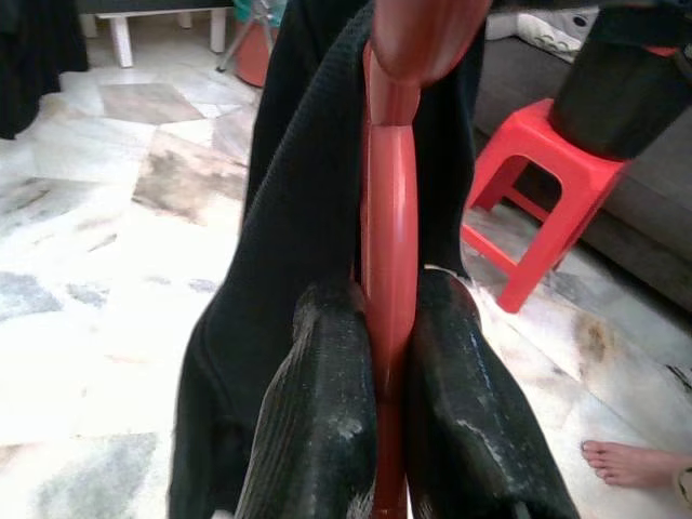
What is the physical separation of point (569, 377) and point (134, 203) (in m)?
1.131

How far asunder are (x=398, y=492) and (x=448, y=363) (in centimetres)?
2.7

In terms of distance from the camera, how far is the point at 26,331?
0.797 m

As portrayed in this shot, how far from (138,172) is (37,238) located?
28.8cm

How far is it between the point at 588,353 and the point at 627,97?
0.634 meters

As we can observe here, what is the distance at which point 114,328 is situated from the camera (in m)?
0.840

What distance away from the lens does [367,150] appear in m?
0.078

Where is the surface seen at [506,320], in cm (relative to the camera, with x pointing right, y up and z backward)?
(40.4, -15.5, -112.9)

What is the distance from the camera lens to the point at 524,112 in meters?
1.004

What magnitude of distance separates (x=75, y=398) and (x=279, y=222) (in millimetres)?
820

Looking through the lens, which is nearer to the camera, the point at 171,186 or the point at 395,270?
the point at 395,270

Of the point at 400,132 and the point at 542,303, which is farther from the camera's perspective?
the point at 542,303

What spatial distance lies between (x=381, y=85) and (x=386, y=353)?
0.044 m

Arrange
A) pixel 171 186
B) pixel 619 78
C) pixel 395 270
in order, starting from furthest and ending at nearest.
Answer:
pixel 171 186 > pixel 619 78 > pixel 395 270

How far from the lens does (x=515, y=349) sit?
1074 millimetres

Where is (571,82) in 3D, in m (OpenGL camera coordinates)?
(0.471, 0.380, -0.924)

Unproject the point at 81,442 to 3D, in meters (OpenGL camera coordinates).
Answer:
(-0.438, -0.297, -0.708)

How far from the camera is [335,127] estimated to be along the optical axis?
0.094 m

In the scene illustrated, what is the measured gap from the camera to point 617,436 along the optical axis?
0.987 metres

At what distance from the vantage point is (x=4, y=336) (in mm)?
781

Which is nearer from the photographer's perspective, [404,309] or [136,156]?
[404,309]

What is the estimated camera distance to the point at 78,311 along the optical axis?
84.2cm

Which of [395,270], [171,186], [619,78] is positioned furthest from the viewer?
[171,186]
